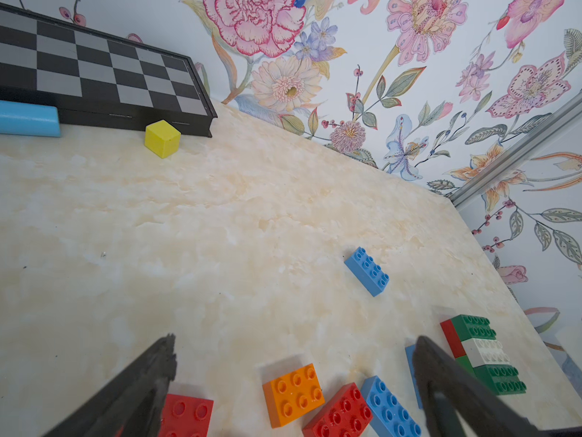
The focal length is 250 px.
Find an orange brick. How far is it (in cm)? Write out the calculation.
Location: (292, 393)
Endpoints: (267, 407), (319, 385)
Size in pixels = sqrt((319 - 267)^2 + (407 - 385)^2) = 56 px
True size ≈ 4.9 cm
Depth = focal length * true size / size in pixels = 250 * 4.9 / 56 = 21.9 cm
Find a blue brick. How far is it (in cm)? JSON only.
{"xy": [367, 270], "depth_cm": 35.3}
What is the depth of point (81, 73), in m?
0.292
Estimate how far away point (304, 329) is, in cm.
27.4
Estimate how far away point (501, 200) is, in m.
0.705
